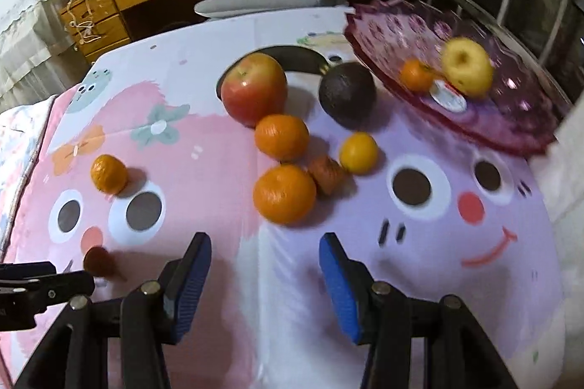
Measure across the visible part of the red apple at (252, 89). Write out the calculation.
Physical size ≈ 6.2 cm
Opposite edges: (223, 104), (284, 74)
Apparent size = √((284 − 223)² + (104 − 74)²) = 68 px
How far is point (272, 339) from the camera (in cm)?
15.2
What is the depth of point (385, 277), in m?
0.16
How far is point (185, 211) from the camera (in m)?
0.21
